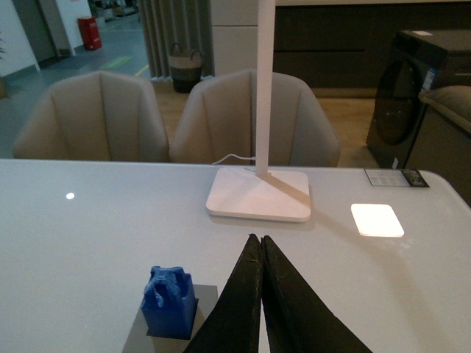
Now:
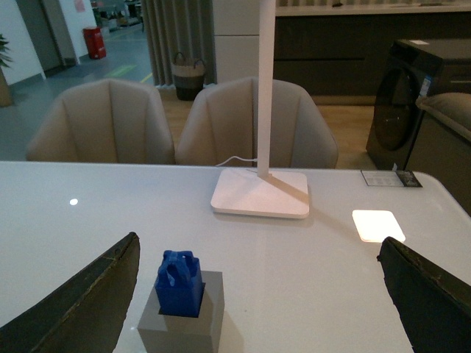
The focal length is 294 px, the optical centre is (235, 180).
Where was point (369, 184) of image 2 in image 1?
[373, 184]
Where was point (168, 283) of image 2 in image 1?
[156, 304]
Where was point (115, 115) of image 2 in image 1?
[107, 109]
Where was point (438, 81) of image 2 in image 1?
[442, 73]
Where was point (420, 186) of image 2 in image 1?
[427, 186]
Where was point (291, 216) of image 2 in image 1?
[291, 219]
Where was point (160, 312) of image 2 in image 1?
[148, 334]
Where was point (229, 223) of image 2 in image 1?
[225, 227]
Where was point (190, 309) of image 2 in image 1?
[181, 331]
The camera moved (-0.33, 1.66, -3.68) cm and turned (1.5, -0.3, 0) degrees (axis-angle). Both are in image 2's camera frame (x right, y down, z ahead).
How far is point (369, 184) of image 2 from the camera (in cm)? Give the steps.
In image 1: (373, 184)
Lens distortion: small
Without the rotation = (373, 184) rotated by (-1.5, 0.3, 0) degrees = (375, 192)
Shift in y = 192 − 184 = 8 px, too small to triangulate
Depth ≈ 73.5 cm
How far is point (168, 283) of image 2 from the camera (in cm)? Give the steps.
In image 1: (156, 304)
Lens distortion: small
Without the rotation = (156, 304) rotated by (-1.5, 0.3, 0) degrees = (157, 313)
Shift in y = 313 − 283 = 30 px
Pixels from centre = 313 − 180 = 133 px
Depth = (focal length × move down − pixels from centre × move ahead) / shift = (294 × 1.66 − 133 × (-3.68)) / 30 = (488.04 − (-489.44)) / 30 = 977.48 / 30 = 32.6 cm
